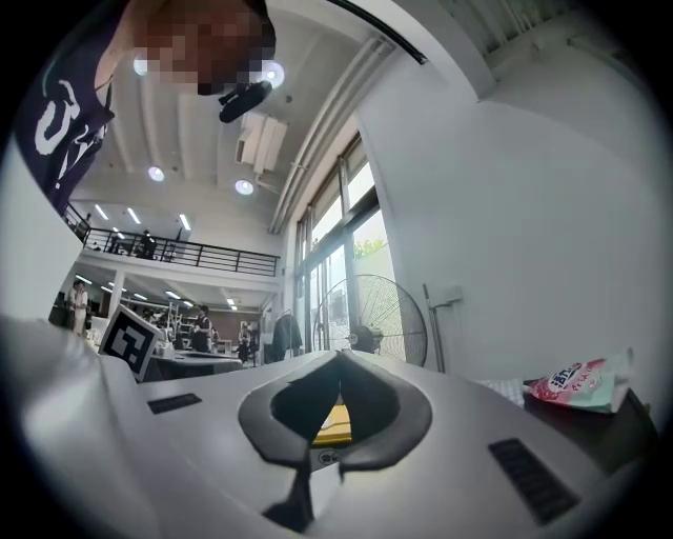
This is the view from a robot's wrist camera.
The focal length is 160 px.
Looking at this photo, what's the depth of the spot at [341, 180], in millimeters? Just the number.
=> 2961
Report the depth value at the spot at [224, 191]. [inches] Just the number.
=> 189.6
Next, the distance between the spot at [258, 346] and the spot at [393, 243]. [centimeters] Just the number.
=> 520.5
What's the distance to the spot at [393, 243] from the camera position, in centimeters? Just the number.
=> 123.3
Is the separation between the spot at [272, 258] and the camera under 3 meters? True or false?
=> false
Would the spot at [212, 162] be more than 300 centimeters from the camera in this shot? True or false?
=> true
